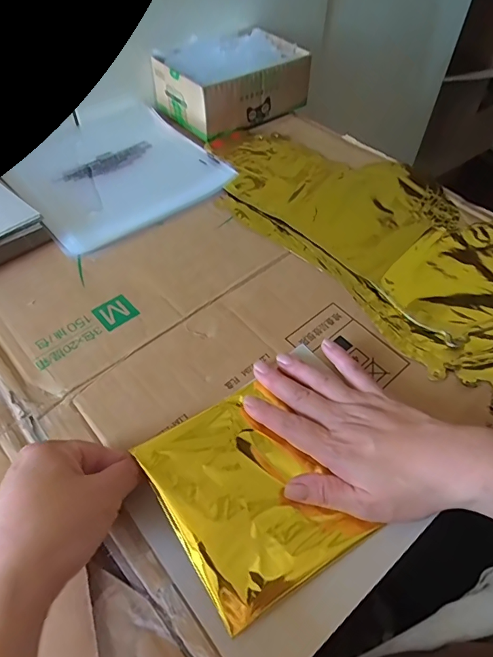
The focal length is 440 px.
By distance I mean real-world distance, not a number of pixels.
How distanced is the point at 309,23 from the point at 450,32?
0.582 metres

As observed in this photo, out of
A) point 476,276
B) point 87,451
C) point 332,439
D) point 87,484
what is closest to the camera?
point 87,484

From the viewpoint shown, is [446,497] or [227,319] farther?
[227,319]

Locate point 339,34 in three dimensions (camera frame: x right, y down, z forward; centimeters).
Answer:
(27.7, -87.1, 131.4)

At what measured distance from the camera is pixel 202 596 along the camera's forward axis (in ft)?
0.911

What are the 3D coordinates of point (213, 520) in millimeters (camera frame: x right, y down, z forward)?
(-22, 126, 290)

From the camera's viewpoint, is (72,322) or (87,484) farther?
(72,322)

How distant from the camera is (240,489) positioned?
30.6cm

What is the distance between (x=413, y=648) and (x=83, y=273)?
1.594 ft

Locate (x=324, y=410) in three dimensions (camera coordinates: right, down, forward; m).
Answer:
(0.059, 0.061, 0.331)

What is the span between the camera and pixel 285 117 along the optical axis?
64.1cm

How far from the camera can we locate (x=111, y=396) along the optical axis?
1.181ft

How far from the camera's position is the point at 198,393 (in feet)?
1.195

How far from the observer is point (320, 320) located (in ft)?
1.350

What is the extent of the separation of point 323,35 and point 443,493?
0.766 meters

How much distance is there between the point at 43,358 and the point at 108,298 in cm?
8.2

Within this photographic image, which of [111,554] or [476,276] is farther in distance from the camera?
[476,276]

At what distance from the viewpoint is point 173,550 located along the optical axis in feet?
0.962

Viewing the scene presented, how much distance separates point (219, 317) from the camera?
411 millimetres

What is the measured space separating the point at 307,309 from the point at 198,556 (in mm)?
231

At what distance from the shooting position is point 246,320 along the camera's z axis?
411 millimetres

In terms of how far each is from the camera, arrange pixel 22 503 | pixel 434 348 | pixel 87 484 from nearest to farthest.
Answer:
pixel 22 503
pixel 87 484
pixel 434 348

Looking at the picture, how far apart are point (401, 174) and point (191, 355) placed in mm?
365
